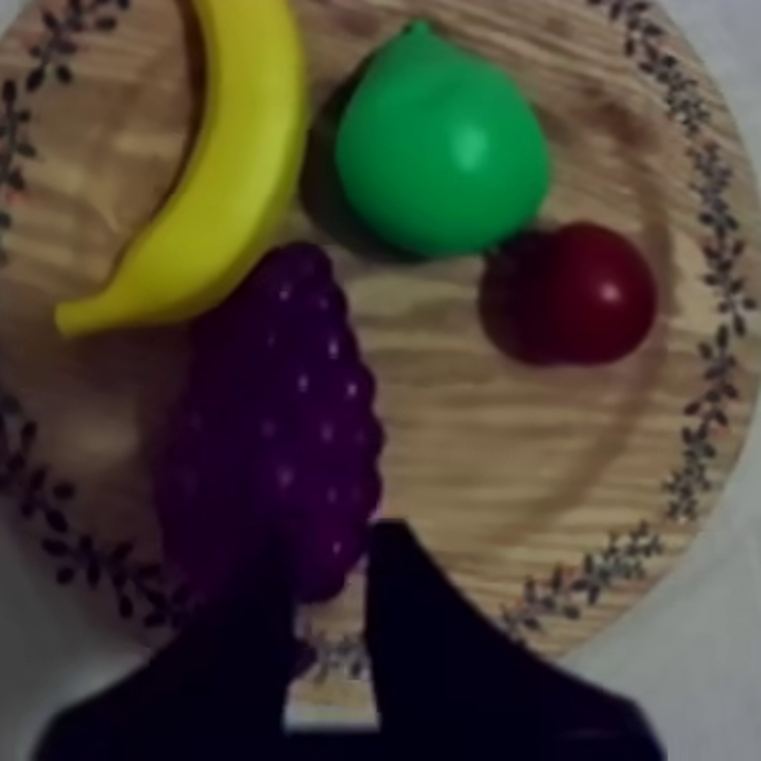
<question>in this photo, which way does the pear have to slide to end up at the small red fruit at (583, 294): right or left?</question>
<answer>Right.</answer>
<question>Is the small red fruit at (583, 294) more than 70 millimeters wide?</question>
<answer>No.</answer>
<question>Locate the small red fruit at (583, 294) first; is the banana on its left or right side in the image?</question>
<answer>Left.</answer>
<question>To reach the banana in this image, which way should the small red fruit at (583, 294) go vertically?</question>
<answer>Up.</answer>
